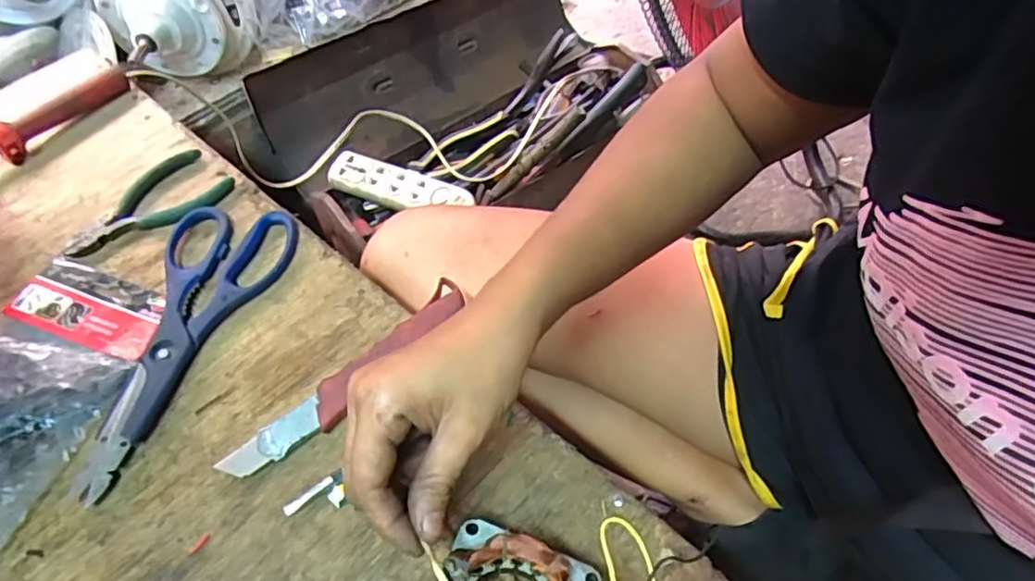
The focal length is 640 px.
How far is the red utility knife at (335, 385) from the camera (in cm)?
39.2
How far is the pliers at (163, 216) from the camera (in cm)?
45.0
